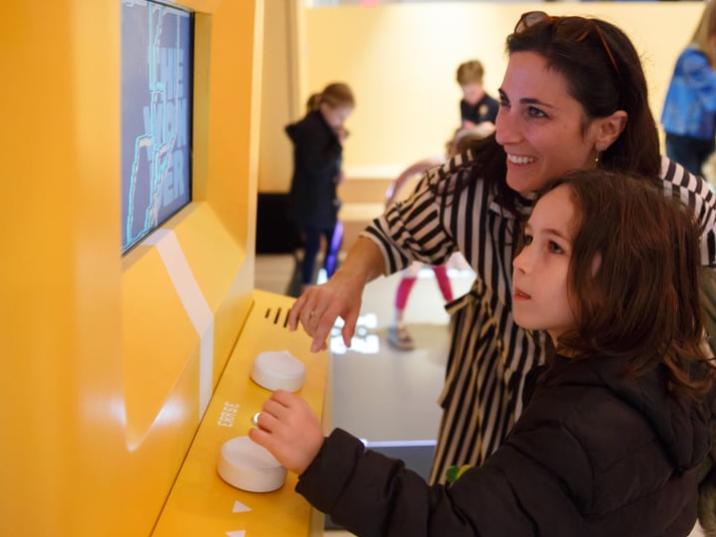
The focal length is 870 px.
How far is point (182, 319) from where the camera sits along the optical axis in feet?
3.95

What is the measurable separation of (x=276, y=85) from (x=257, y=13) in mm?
4504

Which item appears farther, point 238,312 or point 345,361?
point 345,361

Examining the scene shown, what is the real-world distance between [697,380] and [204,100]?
3.08 feet

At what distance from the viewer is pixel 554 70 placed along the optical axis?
1308 mm

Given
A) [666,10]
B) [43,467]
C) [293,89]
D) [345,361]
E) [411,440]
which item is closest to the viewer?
[43,467]

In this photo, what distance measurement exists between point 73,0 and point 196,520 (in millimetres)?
650

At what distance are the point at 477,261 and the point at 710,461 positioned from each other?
560 mm

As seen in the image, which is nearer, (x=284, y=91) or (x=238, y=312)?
(x=238, y=312)

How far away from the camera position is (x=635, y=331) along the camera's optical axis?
1.02m

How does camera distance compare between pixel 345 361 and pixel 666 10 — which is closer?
pixel 345 361

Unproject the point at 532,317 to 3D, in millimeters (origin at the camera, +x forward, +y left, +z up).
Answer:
(1070, -215, -60)

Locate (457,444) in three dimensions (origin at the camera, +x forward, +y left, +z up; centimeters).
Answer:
(174, -20, -35)

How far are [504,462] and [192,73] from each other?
0.89 metres

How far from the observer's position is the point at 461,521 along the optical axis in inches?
37.9

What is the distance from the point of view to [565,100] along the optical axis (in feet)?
4.31

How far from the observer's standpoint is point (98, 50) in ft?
2.40

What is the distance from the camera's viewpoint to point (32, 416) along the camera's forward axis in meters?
0.74

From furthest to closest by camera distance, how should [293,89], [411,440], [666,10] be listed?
1. [666,10]
2. [293,89]
3. [411,440]

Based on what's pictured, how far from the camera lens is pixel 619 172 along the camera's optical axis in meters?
1.11

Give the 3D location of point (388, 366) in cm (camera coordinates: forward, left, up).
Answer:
(392, -14, -44)

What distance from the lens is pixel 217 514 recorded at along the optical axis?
110 cm

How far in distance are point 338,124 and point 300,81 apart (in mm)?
1600
